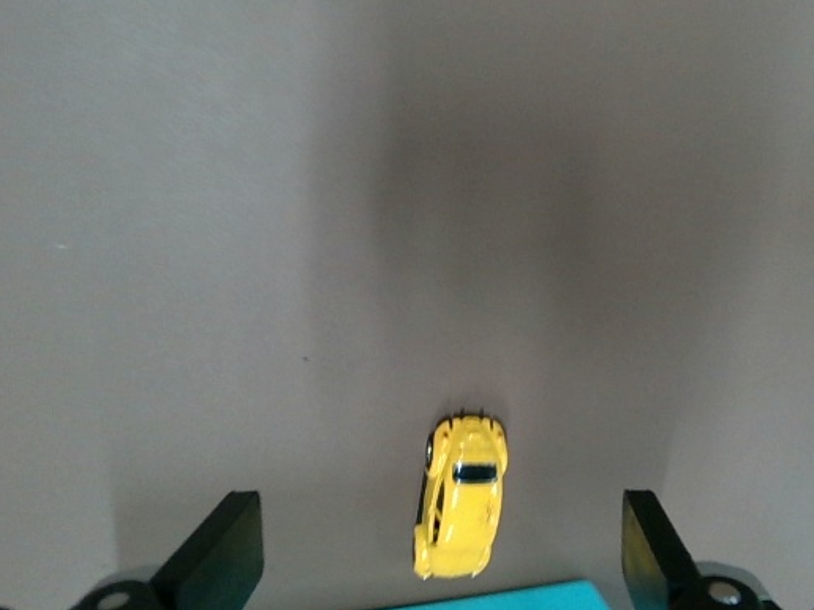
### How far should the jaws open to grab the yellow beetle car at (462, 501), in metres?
0.046 metres

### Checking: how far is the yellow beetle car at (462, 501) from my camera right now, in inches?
13.4 inches

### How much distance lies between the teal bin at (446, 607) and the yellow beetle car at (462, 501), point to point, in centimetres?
10.1 centimetres

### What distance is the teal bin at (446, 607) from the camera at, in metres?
0.391 metres

